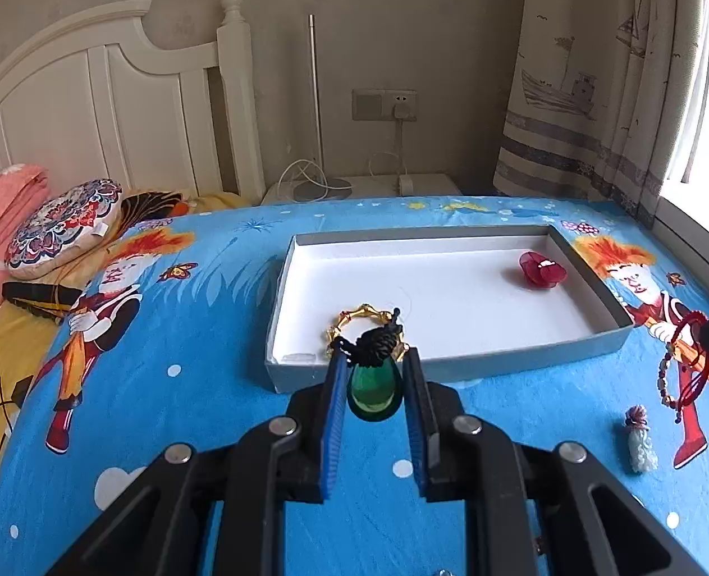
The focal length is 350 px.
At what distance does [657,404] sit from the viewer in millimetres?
191

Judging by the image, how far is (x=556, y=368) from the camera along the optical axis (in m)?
0.238

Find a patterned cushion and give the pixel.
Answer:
(63, 224)

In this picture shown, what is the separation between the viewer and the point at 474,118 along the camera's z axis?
867mm

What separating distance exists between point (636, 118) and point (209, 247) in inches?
26.53

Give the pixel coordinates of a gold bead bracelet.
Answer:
(360, 319)

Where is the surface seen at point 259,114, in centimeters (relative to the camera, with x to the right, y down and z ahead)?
(-26.8, -47.4, 84.4)

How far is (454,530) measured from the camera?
156 millimetres

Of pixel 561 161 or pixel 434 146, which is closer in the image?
pixel 561 161

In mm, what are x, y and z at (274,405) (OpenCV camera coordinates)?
(-57, 83, 233)

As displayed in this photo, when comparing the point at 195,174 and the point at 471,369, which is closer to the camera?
the point at 471,369

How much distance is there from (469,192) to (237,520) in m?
1.081

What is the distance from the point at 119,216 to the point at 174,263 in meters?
0.529

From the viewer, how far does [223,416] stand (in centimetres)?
22.5

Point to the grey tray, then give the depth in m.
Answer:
(450, 361), 0.220 m

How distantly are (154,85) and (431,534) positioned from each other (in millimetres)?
1074

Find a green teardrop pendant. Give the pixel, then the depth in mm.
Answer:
(374,392), 111 mm

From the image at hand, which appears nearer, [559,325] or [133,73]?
[559,325]

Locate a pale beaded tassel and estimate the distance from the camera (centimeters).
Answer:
(638,443), 16.1 centimeters

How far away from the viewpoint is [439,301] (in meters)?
0.306

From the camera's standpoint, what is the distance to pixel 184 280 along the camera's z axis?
0.346 m

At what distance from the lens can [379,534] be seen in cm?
15.9

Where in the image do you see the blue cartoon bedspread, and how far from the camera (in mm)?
(181, 412), 225 mm
